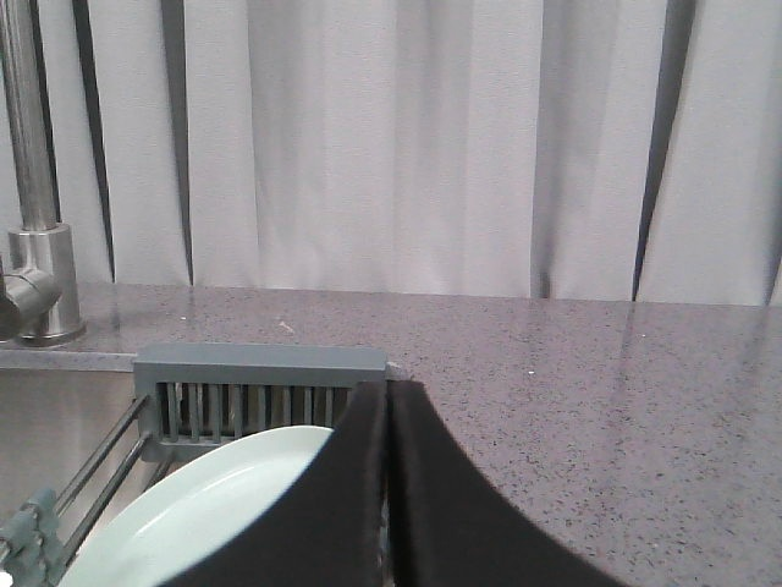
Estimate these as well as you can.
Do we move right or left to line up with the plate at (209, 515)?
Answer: I'd say left.
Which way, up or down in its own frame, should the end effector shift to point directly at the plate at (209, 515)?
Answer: It's down.
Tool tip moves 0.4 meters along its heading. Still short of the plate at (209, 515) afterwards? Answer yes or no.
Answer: No.
